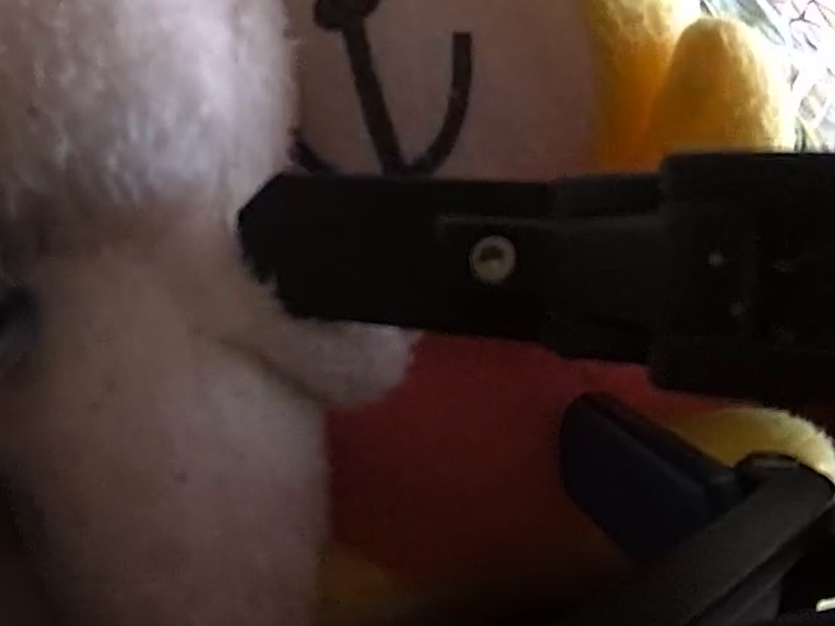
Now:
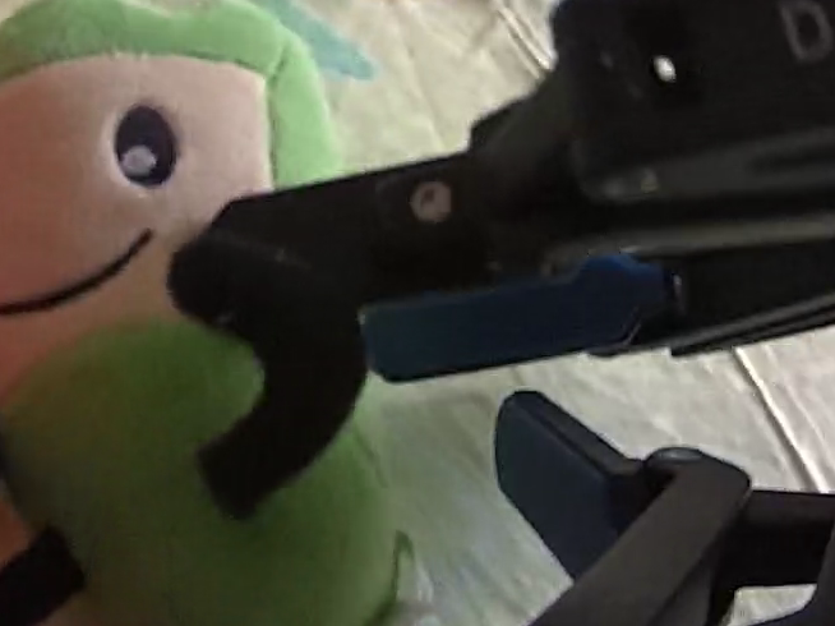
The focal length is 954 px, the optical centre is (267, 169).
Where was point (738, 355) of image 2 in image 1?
out of view
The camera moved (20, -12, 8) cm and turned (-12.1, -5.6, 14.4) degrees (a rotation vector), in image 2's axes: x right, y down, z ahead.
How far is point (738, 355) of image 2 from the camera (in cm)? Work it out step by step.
Match in image 1: out of view, so can't triangulate
Estimated depth ≈ 19.3 cm
